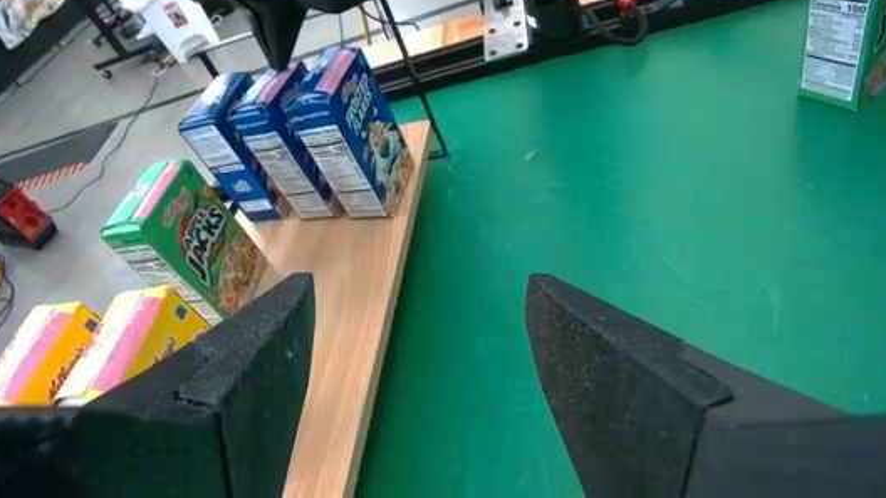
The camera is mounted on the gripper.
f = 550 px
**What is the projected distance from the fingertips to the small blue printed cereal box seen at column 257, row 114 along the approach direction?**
31.8 centimetres

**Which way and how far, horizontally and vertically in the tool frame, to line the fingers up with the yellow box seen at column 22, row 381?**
Left by 19.5 centimetres, then down by 13.1 centimetres

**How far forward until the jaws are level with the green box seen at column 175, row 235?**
25.7 centimetres

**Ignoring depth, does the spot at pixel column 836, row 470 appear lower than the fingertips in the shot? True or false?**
True

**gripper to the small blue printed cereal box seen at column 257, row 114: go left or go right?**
Left

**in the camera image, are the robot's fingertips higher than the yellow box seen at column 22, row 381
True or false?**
True

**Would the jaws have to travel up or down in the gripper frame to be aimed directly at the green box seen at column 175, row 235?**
Down

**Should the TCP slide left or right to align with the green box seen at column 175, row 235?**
Left

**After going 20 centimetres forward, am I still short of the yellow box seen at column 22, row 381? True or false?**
False

